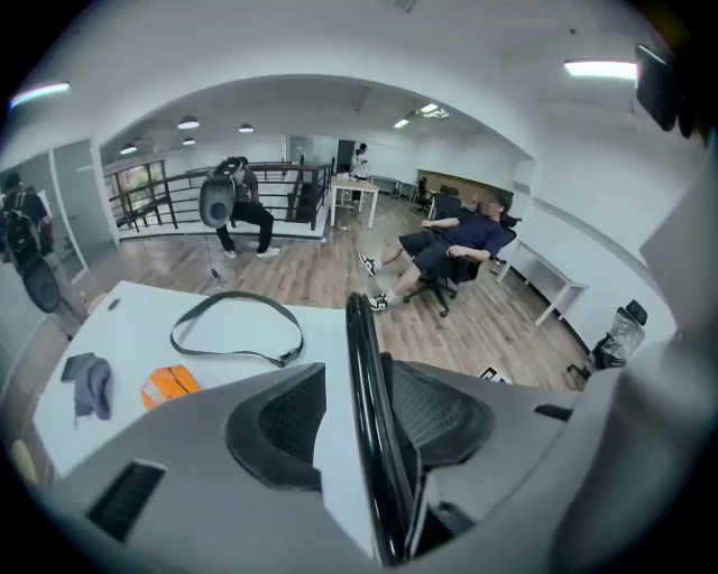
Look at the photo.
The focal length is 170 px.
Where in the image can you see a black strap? column 236, row 325
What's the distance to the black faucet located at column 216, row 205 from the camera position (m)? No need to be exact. black faucet not found
